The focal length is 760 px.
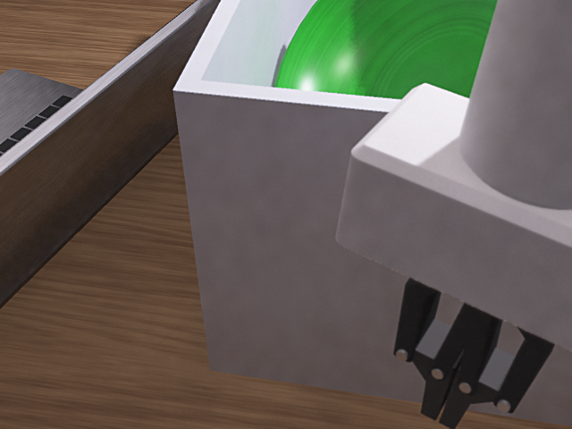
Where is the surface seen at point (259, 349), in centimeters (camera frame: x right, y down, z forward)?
(-1.7, 8.5, 48.1)

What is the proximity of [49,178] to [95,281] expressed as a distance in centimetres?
13.1

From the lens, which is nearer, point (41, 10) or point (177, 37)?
point (177, 37)

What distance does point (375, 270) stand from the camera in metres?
0.413

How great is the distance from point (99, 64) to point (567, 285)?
0.654 m

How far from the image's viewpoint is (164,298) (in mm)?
553

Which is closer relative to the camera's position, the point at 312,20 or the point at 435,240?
the point at 435,240

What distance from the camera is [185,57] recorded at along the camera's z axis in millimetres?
552

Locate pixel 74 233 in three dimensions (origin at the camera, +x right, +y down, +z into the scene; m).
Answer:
(-0.166, 0.015, 0.599)

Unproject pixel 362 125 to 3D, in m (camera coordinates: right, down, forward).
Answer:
(0.035, -0.041, 0.350)

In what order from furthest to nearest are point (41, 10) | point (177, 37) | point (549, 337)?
1. point (41, 10)
2. point (177, 37)
3. point (549, 337)

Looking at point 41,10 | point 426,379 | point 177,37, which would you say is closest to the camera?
point 426,379

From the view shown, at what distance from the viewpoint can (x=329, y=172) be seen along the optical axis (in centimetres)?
37.3

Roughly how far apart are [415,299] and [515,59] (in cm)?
10.6

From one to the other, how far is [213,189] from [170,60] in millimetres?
162

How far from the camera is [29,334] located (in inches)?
20.88

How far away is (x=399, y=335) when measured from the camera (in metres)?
0.291

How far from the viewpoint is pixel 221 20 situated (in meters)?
0.406

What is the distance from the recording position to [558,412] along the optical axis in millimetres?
466

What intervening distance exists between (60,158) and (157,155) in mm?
227

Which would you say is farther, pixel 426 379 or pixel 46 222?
pixel 46 222

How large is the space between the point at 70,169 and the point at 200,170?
13.2 centimetres

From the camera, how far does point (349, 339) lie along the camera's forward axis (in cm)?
45.7
